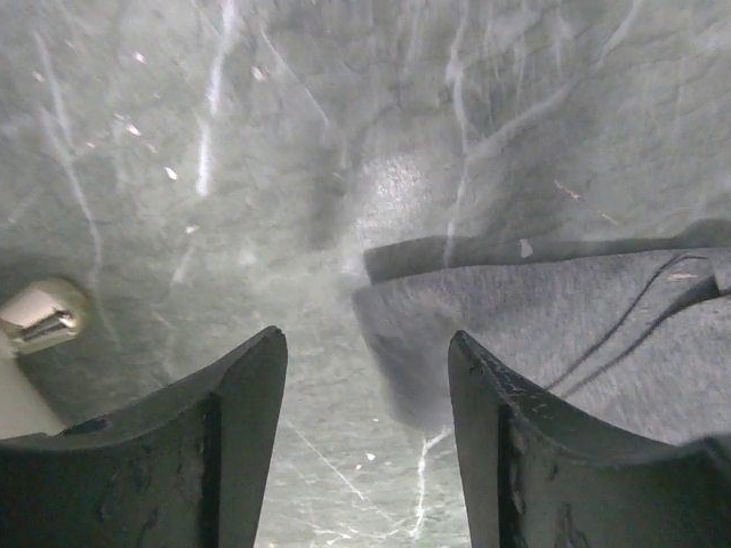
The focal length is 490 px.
Operator: closest to cam between the surface at [292, 450] and the surface at [594, 332]?
Robot: I'd say the surface at [594, 332].
Operator: Using depth, how far is the surface at [305, 457] from the surface at [378, 254]?
Robot: Just about 5.7 inches.
Operator: Seen from the camera, which is farther off, the surface at [305, 457] or the surface at [111, 50]?
Robot: The surface at [305, 457], I'd say.
